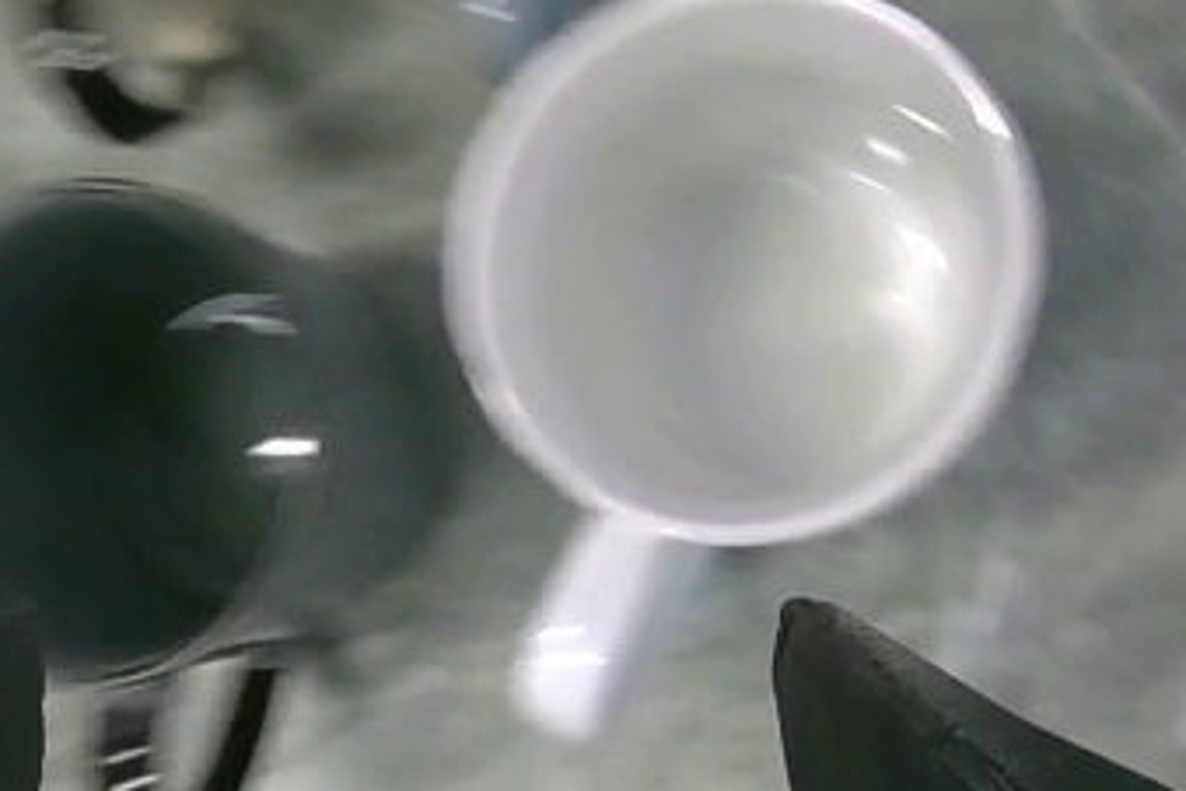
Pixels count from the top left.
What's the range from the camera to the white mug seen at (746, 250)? 29.8 cm
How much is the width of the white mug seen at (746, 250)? 9.0 cm
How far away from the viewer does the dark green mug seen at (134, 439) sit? 32.8 cm
